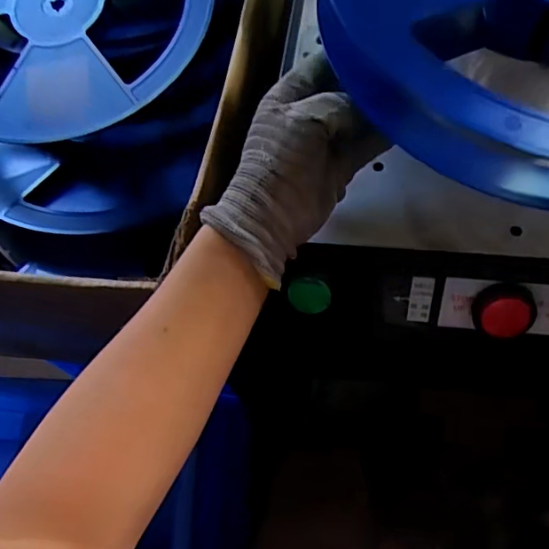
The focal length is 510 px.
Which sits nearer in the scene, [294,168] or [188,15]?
[294,168]

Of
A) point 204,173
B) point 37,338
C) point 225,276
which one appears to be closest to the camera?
point 225,276

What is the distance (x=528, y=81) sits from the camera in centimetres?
35.8

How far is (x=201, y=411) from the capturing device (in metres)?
0.297

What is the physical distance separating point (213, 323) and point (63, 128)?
1.133 ft

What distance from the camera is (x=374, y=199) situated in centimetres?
38.2

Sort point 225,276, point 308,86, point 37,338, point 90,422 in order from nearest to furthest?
1. point 90,422
2. point 225,276
3. point 308,86
4. point 37,338

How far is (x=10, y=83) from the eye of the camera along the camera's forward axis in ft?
1.804

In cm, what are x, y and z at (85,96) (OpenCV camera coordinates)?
(-18.0, -16.9, 53.6)

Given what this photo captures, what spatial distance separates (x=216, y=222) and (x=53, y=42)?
15.28 inches

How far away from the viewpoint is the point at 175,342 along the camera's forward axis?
281 millimetres

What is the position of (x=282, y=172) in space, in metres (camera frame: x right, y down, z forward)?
(0.006, -0.056, 0.294)

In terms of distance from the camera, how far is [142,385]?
27.1 cm

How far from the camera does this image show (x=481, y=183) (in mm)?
300

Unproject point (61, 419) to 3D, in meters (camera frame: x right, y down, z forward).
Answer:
(-0.111, 0.077, 0.272)

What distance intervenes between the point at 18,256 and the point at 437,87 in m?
0.538

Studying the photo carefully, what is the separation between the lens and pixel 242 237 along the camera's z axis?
0.290 meters

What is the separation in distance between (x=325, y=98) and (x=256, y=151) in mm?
54

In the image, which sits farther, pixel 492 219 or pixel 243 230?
pixel 492 219

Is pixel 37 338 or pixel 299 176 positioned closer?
pixel 299 176

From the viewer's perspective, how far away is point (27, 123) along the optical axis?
540 millimetres

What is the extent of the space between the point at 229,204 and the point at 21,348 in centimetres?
51.8

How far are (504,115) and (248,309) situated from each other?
177 millimetres
